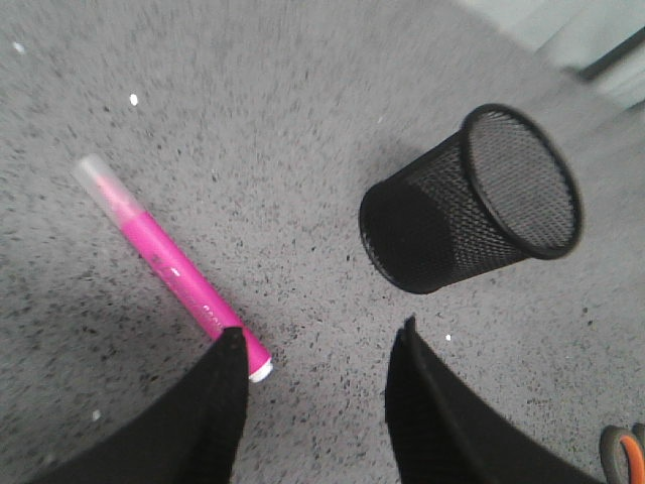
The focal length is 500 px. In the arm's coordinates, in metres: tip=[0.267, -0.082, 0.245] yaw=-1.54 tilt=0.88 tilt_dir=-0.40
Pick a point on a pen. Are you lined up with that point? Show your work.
Pen: pixel (166, 259)
Spot straight below the gripper: (174, 399)
Offset right in the picture ≈ -0.016 m
Offset up in the picture ≈ 0.061 m
Picture right, in the arm's axes = (cos(yaw), sin(yaw)) = (cos(-1.54), sin(-1.54)) = (0.031, -1.000)
Picture up, in the arm's axes = (-sin(yaw), cos(yaw)) = (1.000, 0.031)
Move = offset right × picture right + offset up × picture up = -0.016 × (0.031, -1.000) + 0.061 × (1.000, 0.031) = (0.061, 0.018) m
Target = tip + move = (0.267, -0.082) + (0.061, 0.018) = (0.328, -0.064) m
Distance to move = √(0.061² + 0.018²) = 0.064 m
Lined up (within 0.02 m)? 0.064 ≥ 0.02, so no
